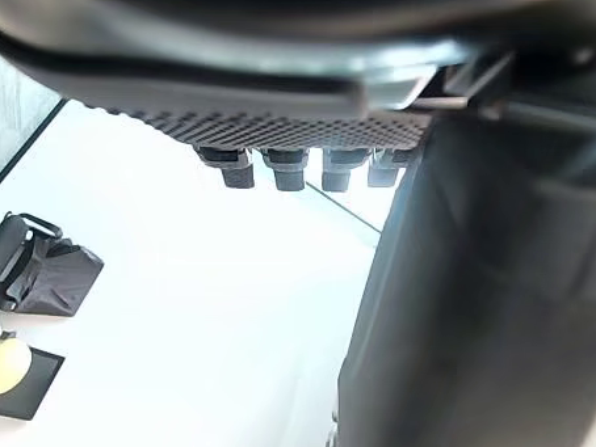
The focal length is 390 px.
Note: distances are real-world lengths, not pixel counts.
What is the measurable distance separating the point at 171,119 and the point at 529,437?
0.072 m

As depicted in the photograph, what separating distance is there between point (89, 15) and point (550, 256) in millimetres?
58

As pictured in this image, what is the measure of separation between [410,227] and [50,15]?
50 mm

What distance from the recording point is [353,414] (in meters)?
0.066

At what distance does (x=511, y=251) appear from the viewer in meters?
0.045

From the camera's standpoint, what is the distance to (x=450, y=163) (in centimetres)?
4.9

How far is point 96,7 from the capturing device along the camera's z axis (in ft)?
0.144

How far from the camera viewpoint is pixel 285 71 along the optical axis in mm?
49

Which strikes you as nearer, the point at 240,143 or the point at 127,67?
the point at 127,67

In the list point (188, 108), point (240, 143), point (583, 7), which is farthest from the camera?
point (240, 143)

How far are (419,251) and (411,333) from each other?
1.2cm

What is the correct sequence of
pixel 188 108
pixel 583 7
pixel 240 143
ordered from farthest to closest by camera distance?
1. pixel 240 143
2. pixel 188 108
3. pixel 583 7

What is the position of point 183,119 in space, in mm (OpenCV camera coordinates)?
(-19, -18, 68)

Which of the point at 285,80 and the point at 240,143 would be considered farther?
the point at 240,143

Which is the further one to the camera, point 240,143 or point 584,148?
point 240,143

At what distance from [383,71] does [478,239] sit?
23 millimetres

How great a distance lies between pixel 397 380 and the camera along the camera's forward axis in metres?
0.056

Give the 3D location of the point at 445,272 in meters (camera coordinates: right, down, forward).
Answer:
(0.019, 0.006, 0.050)

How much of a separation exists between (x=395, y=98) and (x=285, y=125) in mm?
24

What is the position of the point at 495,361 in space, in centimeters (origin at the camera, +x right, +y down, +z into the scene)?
(2.5, 1.8, 4.8)

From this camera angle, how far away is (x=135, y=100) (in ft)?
0.192

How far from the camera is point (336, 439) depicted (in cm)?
7.5

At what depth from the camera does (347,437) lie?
6.8cm
